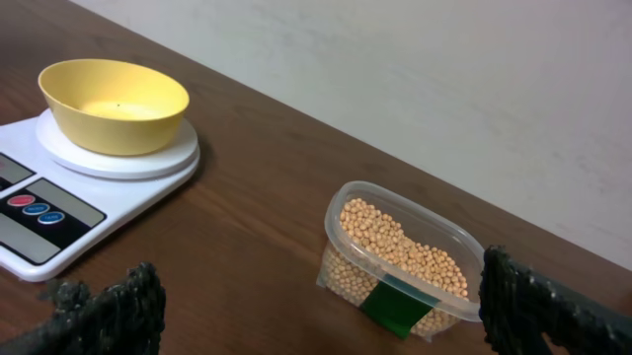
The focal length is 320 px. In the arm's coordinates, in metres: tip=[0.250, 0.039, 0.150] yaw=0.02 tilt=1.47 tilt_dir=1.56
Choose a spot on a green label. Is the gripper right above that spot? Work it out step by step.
Green label: at (391, 307)
Spot straight below the gripper: below the image
Gap right in the image ~ 0.113 m
Gap up in the image ~ 0.110 m
Image right, in the arm's axes = (cos(yaw), sin(yaw)) = (cos(0.02), sin(0.02)) = (1.000, 0.020)
Image up, in the arm's axes = (-sin(yaw), cos(yaw)) = (-0.020, 1.000)
Move = gap right * image right + gap up * image up = 0.113 * (1.000, 0.020) + 0.110 * (-0.020, 1.000) = (0.111, 0.112) m
Target = tip + move = (0.250, 0.039) + (0.111, 0.112) = (0.361, 0.151) m
Length of the move = sqrt(0.111**2 + 0.112**2) = 0.158 m
Lined up (within 0.02 m)? 0.158 >= 0.02, so no
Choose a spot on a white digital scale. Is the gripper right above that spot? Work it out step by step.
White digital scale: at (75, 191)
Spot straight below the gripper: below the image
Gap right in the image ~ -0.162 m
Gap up in the image ~ 0.152 m
Image right, in the arm's axes = (cos(yaw), sin(yaw)) = (cos(0.02), sin(0.02)) = (1.000, 0.020)
Image up, in the arm's axes = (-sin(yaw), cos(yaw)) = (-0.020, 1.000)
Move = gap right * image right + gap up * image up = -0.162 * (1.000, 0.020) + 0.152 * (-0.020, 1.000) = (-0.165, 0.149) m
Target = tip + move = (0.250, 0.039) + (-0.165, 0.149) = (0.085, 0.188) m
Length of the move = sqrt((-0.165)**2 + 0.149**2) = 0.222 m
Lined up (within 0.02 m)? 0.222 >= 0.02, so no
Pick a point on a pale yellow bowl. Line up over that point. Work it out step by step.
Pale yellow bowl: at (117, 103)
Spot straight below the gripper: below the image
Gap right in the image ~ -0.189 m
Gap up in the image ~ 0.264 m
Image right, in the arm's axes = (cos(yaw), sin(yaw)) = (cos(0.02), sin(0.02)) = (1.000, 0.020)
Image up, in the arm's axes = (-sin(yaw), cos(yaw)) = (-0.020, 1.000)
Move = gap right * image right + gap up * image up = -0.189 * (1.000, 0.020) + 0.264 * (-0.020, 1.000) = (-0.194, 0.260) m
Target = tip + move = (0.250, 0.039) + (-0.194, 0.260) = (0.056, 0.299) m
Length of the move = sqrt((-0.194)**2 + 0.260**2) = 0.324 m
Lined up before the move (within 0.02 m)? 0.324 >= 0.02, so no
